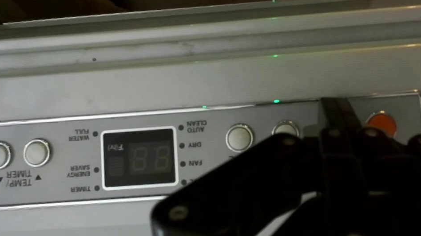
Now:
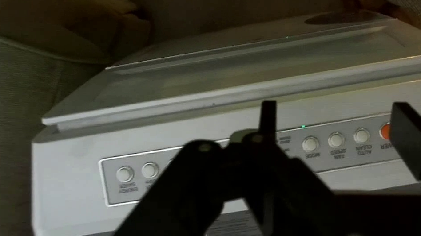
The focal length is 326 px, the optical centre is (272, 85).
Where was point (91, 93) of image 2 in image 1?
out of view
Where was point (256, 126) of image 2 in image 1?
[153, 98]
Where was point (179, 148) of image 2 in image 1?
[16, 125]
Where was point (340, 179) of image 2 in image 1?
hidden
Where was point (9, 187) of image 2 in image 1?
out of view
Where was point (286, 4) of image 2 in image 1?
hidden
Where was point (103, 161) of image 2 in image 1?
out of view
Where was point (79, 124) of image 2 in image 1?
out of view
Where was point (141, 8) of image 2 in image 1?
out of view
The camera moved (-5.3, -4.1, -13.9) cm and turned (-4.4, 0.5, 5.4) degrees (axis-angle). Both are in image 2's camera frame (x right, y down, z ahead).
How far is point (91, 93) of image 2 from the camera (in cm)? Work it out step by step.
In image 1: out of view, so can't triangulate
Depth: about 39.1 cm
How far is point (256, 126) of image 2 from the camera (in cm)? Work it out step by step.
In image 1: (153, 98)
Lens distortion: small
Without the rotation = (153, 98) rotated by (4.4, -0.5, -5.4) degrees = (151, 84)
Shift in x = 151 - 256 = -105 px
Pixels from centre = 151 - 272 = -121 px
Depth = (focal length * move right - pixels from centre * move ahead) / shift = (326 * (-5.3) - (-121) * (-13.9)) / (-105) = (-1727.8 - 1681.9) / (-105) = -3409.7 / (-105) = 32.5 cm
